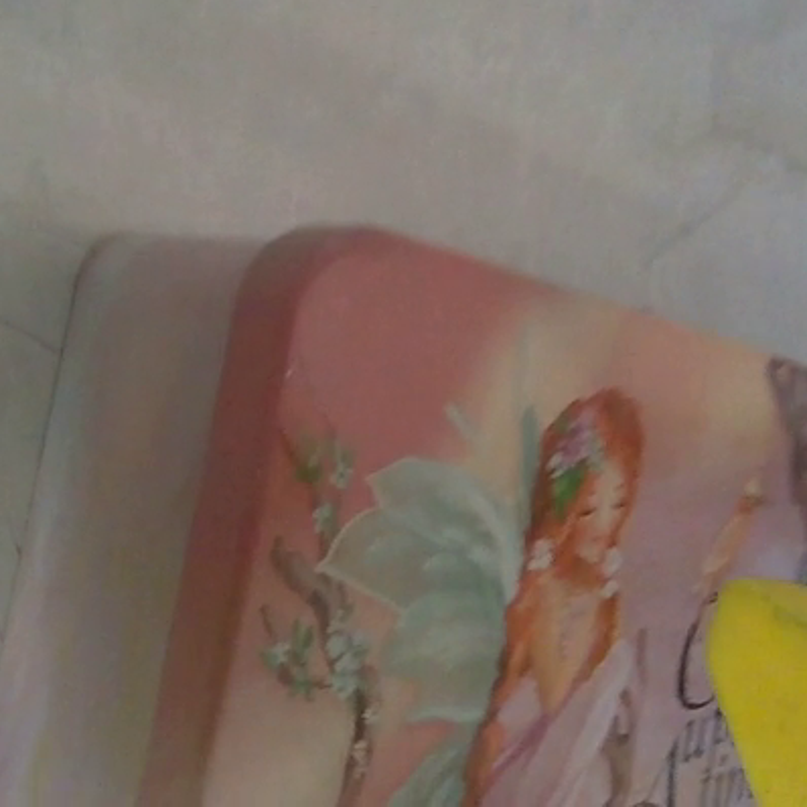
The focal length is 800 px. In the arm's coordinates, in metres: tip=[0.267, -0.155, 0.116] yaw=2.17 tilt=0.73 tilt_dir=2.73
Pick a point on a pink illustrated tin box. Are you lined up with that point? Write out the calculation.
Pink illustrated tin box: at (396, 511)
Where the gripper would land, going straight down: (252, 591)
Offset right in the picture ≈ 0.024 m
Offset up in the picture ≈ 0.005 m
Picture right, in the arm's axes = (cos(yaw), sin(yaw)) = (cos(2.17), sin(2.17)) = (-0.564, 0.826)
Picture up, in the arm's axes = (-sin(yaw), cos(yaw)) = (-0.826, -0.564)
Move = offset right * picture right + offset up * picture up = 0.024 * (-0.564, 0.826) + 0.005 * (-0.826, -0.564) = (-0.018, 0.017) m
Goal = tip + move = (0.267, -0.155) + (-0.018, 0.017) = (0.249, -0.138) m
Distance to move = sqrt((-0.018)^2 + 0.017^2) = 0.025 m
Lined up (within 0.02 m)? 0.025 >= 0.02, so no
